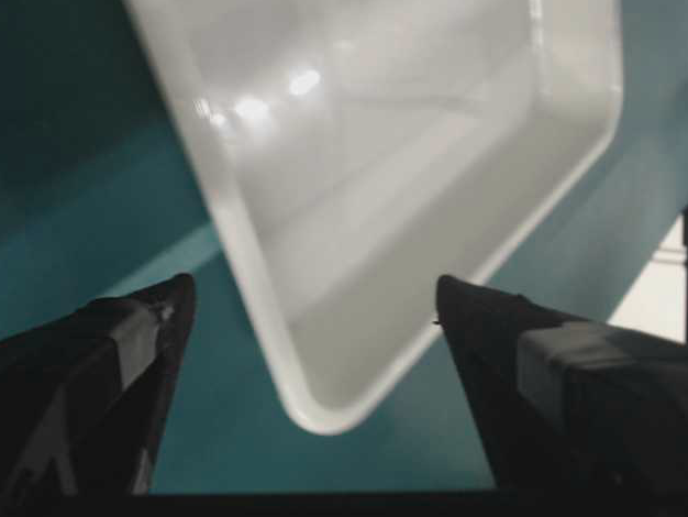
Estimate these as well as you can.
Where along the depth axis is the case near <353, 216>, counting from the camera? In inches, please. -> About 11.9 inches.
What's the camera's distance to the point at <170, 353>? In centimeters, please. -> Somewhere near 14.2 centimeters.
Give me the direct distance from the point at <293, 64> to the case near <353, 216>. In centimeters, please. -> Looks like 7.2 centimeters.
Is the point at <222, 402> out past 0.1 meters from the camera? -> yes
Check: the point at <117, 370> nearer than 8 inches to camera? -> yes
